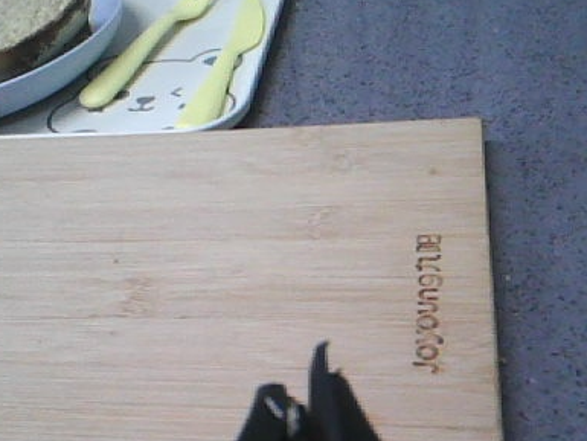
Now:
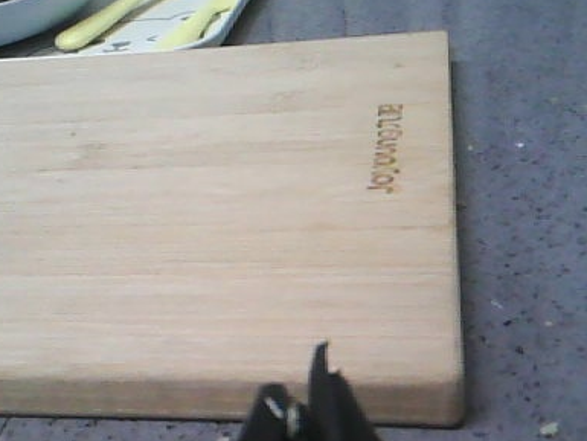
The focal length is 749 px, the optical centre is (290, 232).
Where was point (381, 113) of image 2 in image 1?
[421, 248]
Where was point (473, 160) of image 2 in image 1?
[511, 297]
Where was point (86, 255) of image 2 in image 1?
out of view
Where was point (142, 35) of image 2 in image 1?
[166, 87]
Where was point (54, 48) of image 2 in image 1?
[78, 104]
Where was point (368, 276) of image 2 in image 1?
out of view
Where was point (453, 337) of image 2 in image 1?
out of view
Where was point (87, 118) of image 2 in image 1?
[128, 236]
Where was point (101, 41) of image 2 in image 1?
[125, 94]
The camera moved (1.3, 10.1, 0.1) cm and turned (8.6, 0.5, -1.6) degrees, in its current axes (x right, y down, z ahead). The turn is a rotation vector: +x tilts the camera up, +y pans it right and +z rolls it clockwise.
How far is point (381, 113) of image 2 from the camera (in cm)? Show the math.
In image 1: (421, 248)
Lens distortion: small
Without the rotation = (421, 248) rotated by (-8.6, -0.5, 1.6) degrees = (414, 365)
Shift in y = 365 - 113 = 252 px
Pixels from centre = 365 - 232 = 133 px
Depth = (focal length · move down - pixels from centre · move ahead) / shift = (749 · 10.1 - 133 · 0.1) / 252 = (7564.9 - 13.3) / 252 = 7551.6 / 252 = 30.0 cm
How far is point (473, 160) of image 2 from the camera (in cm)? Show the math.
In image 1: (511, 297)
Lens distortion: small
Without the rotation = (511, 297) rotated by (-8.6, -0.5, 1.6) degrees = (506, 419)
Shift in y = 419 - 160 = 259 px
Pixels from centre = 419 - 232 = 187 px
Depth = (focal length · move down - pixels from centre · move ahead) / shift = (749 · 10.1 - 187 · 0.1) / 259 = (7564.9 - 18.7) / 259 = 7546.2 / 259 = 29.1 cm
